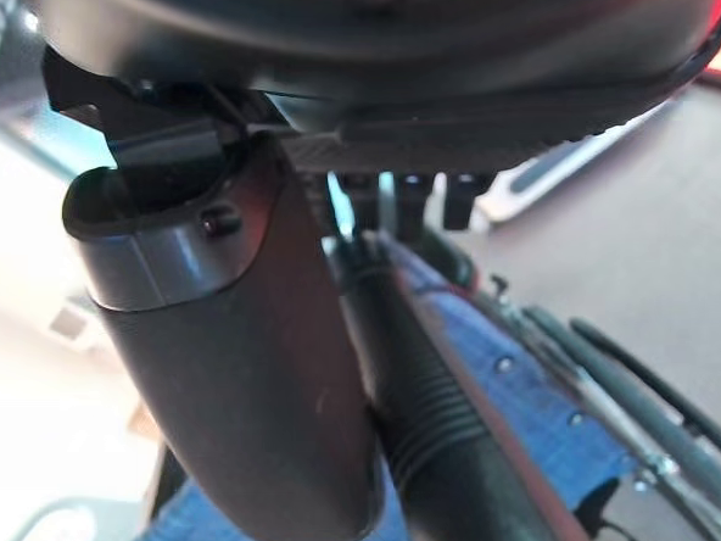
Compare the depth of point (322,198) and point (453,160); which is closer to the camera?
Point (453,160).

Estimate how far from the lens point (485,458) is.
64 mm.

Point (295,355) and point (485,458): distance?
39 mm.

